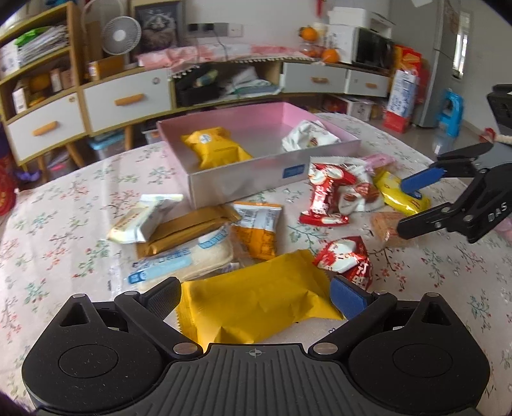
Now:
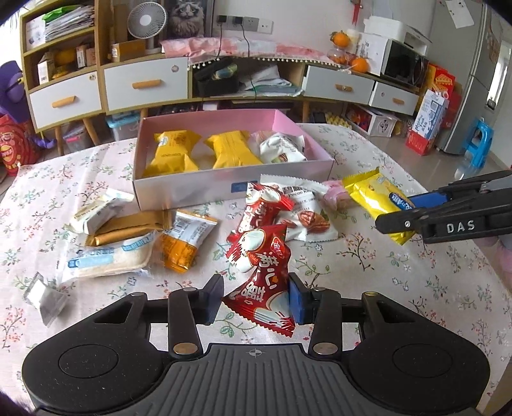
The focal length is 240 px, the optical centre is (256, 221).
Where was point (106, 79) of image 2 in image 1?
[87, 99]
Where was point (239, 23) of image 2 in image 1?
[211, 29]
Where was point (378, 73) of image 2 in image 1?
[349, 61]
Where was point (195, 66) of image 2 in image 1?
[176, 76]
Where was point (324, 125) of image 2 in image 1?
[324, 114]
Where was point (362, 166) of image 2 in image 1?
[373, 145]
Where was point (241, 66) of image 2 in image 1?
[220, 71]
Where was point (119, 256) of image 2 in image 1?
[200, 255]
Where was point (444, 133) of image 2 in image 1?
[418, 109]
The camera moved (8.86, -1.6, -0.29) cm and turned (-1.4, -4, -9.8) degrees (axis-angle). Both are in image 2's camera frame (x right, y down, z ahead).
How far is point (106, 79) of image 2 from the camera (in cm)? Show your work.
In image 1: (87, 99)
Lens distortion: too large to triangulate
Depth: about 70.7 cm
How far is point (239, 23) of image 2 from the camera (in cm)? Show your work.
In image 1: (211, 29)
Lens distortion: too large to triangulate
Depth: about 91.9 cm
